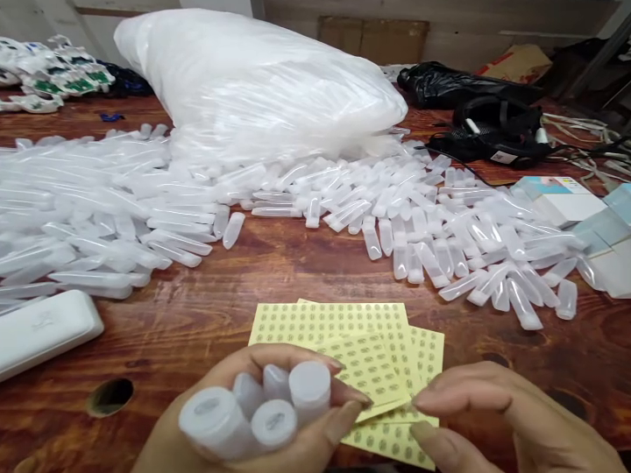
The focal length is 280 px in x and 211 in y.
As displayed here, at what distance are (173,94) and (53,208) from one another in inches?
10.78

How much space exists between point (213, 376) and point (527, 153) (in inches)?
25.55

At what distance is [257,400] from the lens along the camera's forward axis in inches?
5.65

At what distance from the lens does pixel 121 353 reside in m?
0.292

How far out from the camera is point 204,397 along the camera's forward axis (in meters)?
0.121

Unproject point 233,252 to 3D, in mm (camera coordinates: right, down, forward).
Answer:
(-102, 26, 372)

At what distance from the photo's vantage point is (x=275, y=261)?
0.360 meters

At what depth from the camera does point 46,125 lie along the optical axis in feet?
2.074

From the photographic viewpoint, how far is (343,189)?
1.372 feet

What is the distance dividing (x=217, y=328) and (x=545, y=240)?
42.1cm

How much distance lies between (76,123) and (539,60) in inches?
86.79

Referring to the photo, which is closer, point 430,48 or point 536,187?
point 536,187

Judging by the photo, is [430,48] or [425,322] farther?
[430,48]

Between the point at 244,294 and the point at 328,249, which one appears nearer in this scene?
the point at 244,294

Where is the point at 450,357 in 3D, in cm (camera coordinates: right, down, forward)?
(13.4, 15.6, 27.1)

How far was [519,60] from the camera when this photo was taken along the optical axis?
143.4 centimetres

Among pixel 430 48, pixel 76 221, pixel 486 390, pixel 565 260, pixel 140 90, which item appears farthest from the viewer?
pixel 430 48

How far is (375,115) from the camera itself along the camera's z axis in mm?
394

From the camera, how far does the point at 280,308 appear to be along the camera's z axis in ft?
1.029

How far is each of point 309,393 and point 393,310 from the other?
0.199 meters

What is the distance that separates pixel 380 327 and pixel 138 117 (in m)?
0.775

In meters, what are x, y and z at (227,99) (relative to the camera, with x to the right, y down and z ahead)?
(-0.124, -0.263, 0.393)

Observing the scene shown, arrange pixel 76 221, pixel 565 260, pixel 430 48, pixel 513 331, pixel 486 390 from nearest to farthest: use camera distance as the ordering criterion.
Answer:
pixel 486 390, pixel 513 331, pixel 565 260, pixel 76 221, pixel 430 48
